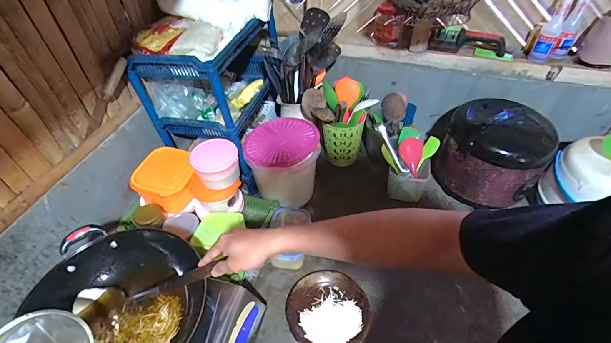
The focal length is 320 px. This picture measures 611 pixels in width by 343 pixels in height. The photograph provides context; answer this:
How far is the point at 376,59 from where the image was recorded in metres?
1.03

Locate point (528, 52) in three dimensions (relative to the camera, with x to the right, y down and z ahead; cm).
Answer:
(64.6, -34.4, 93.2)

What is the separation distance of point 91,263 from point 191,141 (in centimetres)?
51.8

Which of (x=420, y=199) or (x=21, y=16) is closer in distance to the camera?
(x=21, y=16)

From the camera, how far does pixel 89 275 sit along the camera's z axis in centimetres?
62.9

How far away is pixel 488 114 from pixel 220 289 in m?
0.89

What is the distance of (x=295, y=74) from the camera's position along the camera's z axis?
3.161 feet

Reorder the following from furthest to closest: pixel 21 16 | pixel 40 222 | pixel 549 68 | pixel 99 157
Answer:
1. pixel 549 68
2. pixel 99 157
3. pixel 40 222
4. pixel 21 16

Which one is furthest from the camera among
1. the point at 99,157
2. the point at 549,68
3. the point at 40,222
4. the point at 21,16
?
the point at 549,68

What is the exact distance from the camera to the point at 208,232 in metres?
0.77

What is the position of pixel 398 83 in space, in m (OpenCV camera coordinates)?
(0.302, -0.287, 1.044)

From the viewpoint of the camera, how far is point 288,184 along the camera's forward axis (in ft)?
2.91

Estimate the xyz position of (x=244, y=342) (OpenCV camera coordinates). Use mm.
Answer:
(-122, 346, 649)

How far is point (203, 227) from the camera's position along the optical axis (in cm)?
78.2

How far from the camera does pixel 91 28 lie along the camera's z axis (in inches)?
27.63

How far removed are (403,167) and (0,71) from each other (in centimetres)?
93.1

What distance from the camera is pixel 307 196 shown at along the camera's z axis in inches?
36.95

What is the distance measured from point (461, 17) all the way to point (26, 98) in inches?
36.77

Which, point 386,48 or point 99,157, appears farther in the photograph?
point 386,48

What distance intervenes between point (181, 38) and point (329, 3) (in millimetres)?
519

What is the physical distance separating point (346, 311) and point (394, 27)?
31.30 inches

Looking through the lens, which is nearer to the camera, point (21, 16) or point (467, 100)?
point (21, 16)

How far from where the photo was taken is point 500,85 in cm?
97.1
